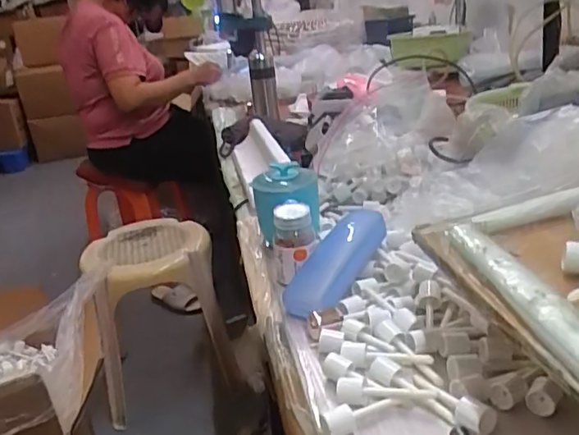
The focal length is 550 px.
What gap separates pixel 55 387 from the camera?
971mm

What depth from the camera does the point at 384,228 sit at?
60.6 cm

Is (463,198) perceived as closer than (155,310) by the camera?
Yes

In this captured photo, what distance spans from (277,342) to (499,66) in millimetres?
1322

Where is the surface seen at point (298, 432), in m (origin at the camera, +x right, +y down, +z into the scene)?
(0.007, 0.156, 0.401)

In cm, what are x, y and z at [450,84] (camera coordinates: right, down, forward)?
(47.9, -39.6, 163.4)

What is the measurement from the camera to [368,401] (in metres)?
0.419

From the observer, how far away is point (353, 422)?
0.401 m

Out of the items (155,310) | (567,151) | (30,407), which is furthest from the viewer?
(155,310)

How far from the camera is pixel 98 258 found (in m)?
1.440

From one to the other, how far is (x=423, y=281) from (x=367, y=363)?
11.4 cm

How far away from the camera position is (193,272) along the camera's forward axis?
1386 millimetres

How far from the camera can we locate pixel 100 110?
6.746 ft

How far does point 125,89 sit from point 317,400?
71.39 inches

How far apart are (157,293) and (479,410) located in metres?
1.748

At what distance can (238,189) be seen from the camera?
103.3cm

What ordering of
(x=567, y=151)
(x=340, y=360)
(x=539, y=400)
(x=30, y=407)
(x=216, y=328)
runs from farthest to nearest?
1. (x=216, y=328)
2. (x=30, y=407)
3. (x=567, y=151)
4. (x=340, y=360)
5. (x=539, y=400)

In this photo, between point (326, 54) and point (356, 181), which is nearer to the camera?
point (356, 181)

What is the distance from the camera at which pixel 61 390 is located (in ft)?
3.229

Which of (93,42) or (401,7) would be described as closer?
(93,42)

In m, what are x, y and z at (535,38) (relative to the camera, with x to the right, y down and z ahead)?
(0.616, -0.449, 1.377)

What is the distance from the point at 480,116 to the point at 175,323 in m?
1.511

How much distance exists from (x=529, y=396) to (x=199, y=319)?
1600 millimetres
